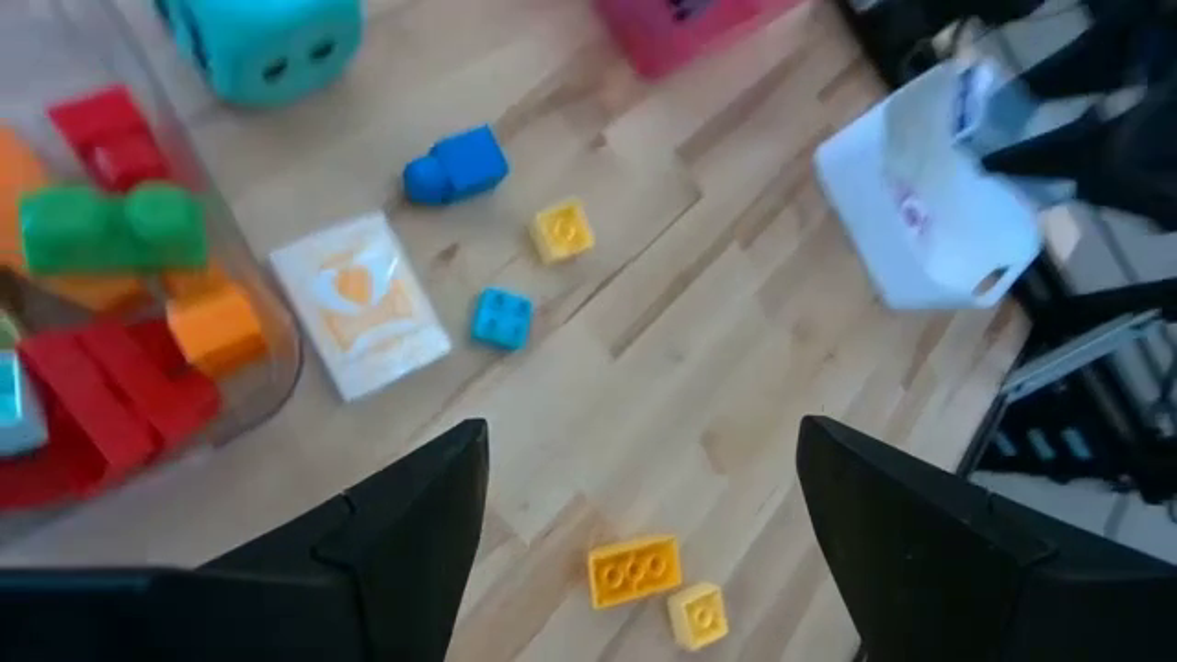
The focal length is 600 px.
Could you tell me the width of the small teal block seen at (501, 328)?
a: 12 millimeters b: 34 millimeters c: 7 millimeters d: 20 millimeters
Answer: b
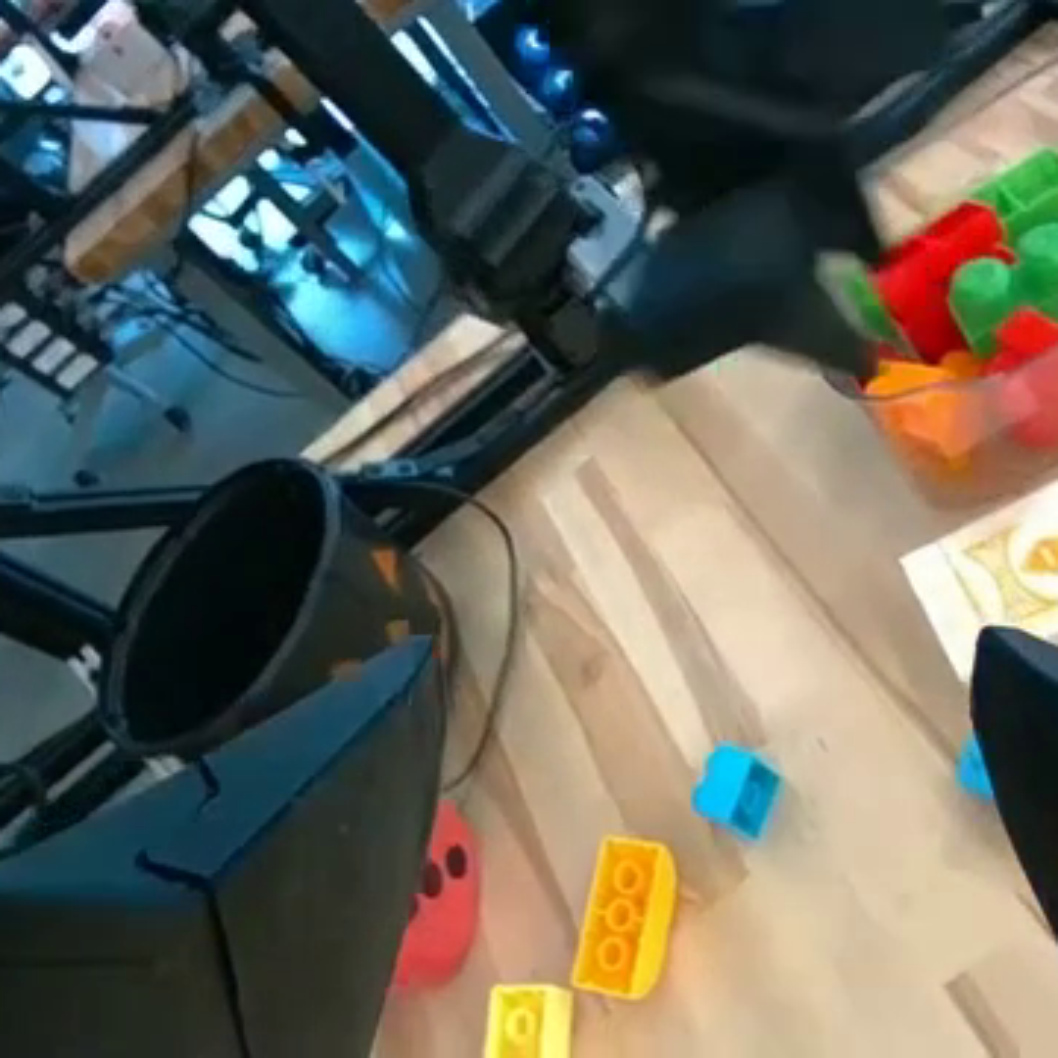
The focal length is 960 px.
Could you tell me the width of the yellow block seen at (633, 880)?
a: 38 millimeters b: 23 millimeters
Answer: a
